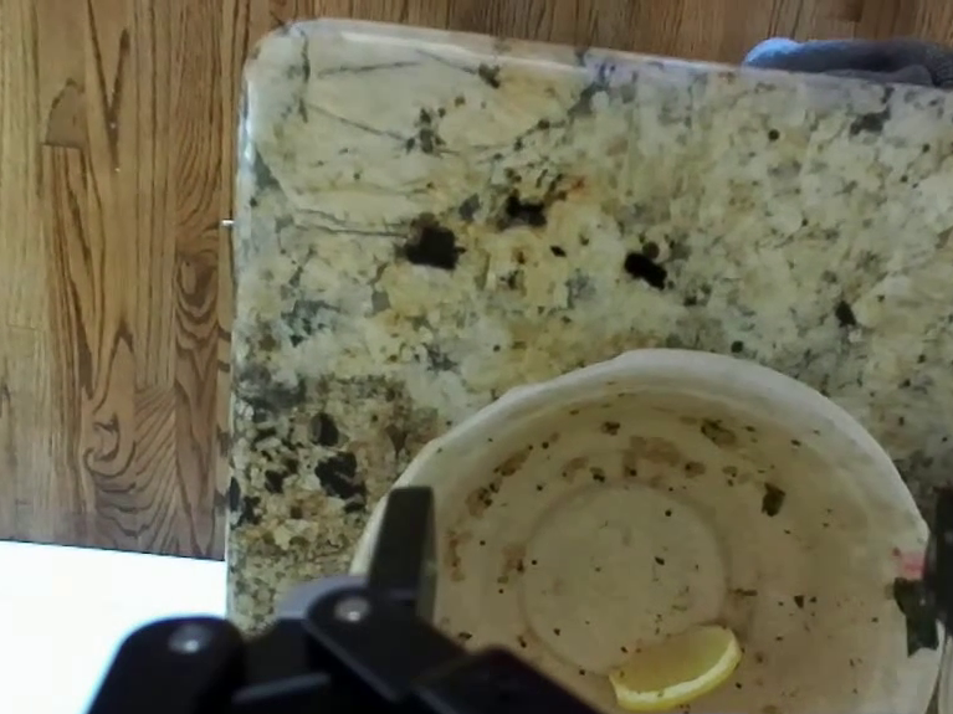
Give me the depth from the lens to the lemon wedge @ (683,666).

I'd estimate 36.3 centimetres.

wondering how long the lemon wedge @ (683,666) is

I'd guess 5.2 centimetres.

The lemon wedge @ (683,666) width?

Roughly 2.5 centimetres.

